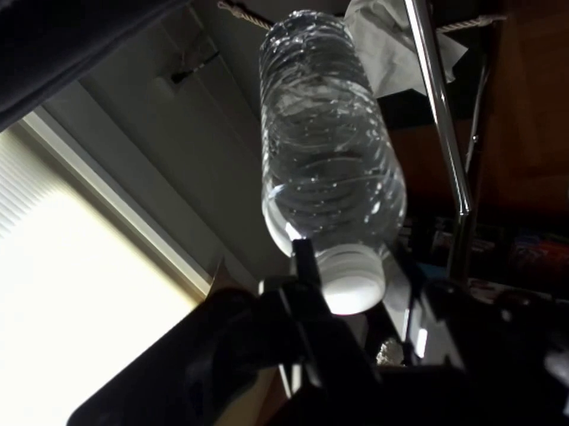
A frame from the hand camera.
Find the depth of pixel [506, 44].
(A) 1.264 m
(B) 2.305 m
(A) 1.264 m
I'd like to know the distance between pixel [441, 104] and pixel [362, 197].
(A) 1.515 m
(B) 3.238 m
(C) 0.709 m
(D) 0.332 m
(D) 0.332 m
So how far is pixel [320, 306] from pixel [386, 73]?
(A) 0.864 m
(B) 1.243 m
(A) 0.864 m
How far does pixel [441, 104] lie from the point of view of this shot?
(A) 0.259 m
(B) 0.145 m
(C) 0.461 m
(C) 0.461 m
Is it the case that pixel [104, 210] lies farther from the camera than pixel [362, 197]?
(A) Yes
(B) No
(A) Yes
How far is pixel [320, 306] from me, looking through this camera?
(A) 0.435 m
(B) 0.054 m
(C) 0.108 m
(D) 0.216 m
(C) 0.108 m
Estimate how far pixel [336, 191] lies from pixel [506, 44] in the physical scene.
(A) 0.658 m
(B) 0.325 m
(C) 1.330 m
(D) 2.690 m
(C) 1.330 m
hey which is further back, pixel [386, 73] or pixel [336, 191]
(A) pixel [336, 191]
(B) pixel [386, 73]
(B) pixel [386, 73]
